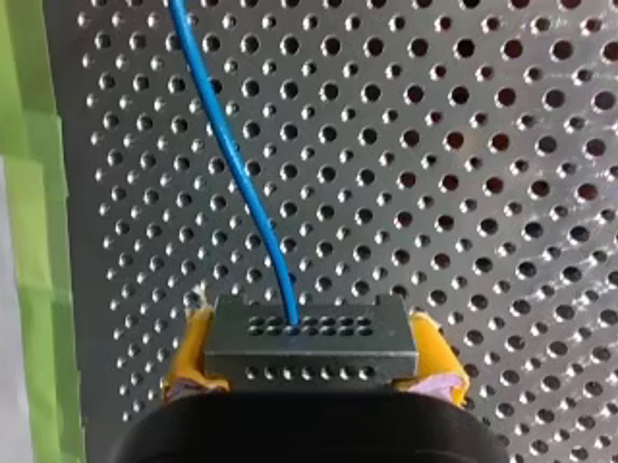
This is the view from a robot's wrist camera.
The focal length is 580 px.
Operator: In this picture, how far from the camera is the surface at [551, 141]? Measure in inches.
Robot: 10.5
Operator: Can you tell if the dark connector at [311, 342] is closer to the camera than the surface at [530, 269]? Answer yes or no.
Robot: yes
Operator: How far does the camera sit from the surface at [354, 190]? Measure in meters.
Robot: 0.295
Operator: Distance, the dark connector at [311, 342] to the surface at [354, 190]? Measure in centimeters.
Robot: 18.8
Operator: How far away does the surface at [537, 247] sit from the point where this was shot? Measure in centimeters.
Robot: 28.1
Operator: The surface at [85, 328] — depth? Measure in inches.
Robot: 14.4
